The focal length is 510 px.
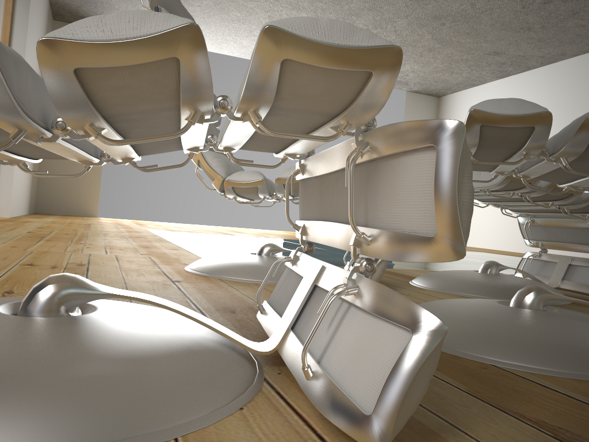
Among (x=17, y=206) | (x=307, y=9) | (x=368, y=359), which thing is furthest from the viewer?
(x=307, y=9)

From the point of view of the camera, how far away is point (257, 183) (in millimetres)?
1533

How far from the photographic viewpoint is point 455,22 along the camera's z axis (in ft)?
18.0

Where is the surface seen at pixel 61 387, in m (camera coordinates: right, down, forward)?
(-0.20, 0.16, 0.45)

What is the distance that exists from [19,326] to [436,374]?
0.54m

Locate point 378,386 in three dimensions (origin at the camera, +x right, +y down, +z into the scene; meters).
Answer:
(0.07, 0.16, 0.45)

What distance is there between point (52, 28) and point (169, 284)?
623cm

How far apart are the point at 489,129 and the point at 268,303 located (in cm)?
47

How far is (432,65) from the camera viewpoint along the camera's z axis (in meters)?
6.98

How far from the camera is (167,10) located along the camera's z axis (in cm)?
170

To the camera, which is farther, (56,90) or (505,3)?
(505,3)

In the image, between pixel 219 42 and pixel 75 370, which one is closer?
pixel 75 370

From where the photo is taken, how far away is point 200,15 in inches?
233

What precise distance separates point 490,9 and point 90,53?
5.49m

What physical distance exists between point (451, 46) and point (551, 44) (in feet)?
3.63

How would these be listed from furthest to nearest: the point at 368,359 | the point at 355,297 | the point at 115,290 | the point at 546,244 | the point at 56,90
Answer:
the point at 546,244 > the point at 115,290 > the point at 355,297 > the point at 368,359 > the point at 56,90

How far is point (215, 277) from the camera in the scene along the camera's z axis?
1.57m

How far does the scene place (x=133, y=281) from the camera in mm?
1353

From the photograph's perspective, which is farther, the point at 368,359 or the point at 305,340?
the point at 305,340

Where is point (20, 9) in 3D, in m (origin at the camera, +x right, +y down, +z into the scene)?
(-2.40, -1.71, 4.46)

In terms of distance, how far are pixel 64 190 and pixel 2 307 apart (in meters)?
6.44

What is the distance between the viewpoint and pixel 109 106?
1.49ft

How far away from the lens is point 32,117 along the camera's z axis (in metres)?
0.45
